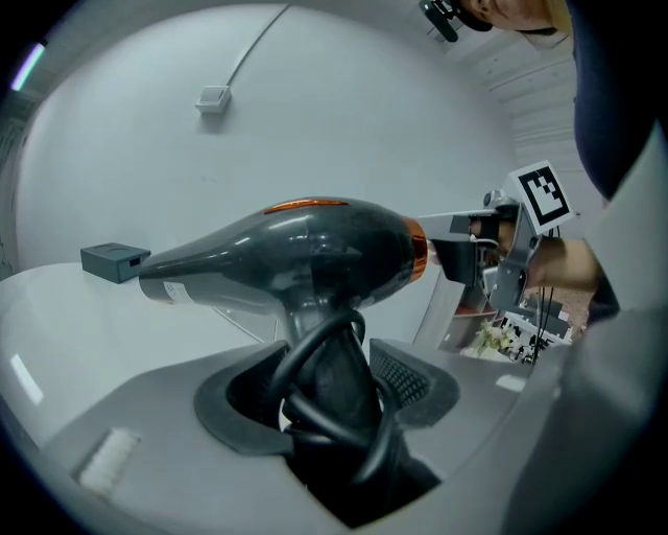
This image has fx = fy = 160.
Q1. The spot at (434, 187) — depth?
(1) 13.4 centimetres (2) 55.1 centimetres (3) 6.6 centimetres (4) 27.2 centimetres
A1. (2) 55.1 centimetres

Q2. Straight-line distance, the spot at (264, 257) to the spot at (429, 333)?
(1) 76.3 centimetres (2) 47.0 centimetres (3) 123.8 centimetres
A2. (1) 76.3 centimetres

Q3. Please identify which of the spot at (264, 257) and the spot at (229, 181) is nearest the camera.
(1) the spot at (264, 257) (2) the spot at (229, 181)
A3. (1) the spot at (264, 257)

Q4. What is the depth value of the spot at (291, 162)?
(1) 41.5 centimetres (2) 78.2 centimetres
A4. (1) 41.5 centimetres

